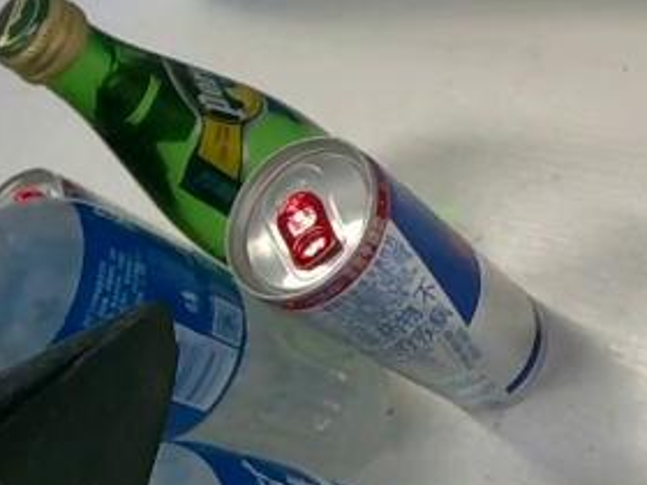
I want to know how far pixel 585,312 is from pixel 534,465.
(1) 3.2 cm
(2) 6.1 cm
2
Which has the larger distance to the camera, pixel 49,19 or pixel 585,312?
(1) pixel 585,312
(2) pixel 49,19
1
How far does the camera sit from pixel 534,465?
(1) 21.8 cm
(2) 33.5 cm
2
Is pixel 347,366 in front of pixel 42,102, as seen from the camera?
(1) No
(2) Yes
2
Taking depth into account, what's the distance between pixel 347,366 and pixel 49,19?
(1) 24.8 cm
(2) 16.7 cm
2
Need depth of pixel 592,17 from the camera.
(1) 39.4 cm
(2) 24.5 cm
1
